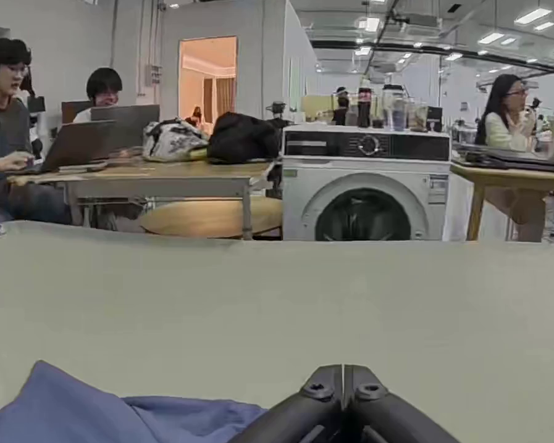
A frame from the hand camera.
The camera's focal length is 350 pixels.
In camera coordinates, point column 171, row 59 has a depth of 5.78 meters.
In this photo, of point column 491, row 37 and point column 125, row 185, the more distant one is point column 491, row 37.
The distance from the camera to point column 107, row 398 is 0.36 meters.
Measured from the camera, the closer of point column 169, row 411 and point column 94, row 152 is point column 169, row 411.
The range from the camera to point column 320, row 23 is 7.13 meters.
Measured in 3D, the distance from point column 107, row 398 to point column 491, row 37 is 8.91 meters.
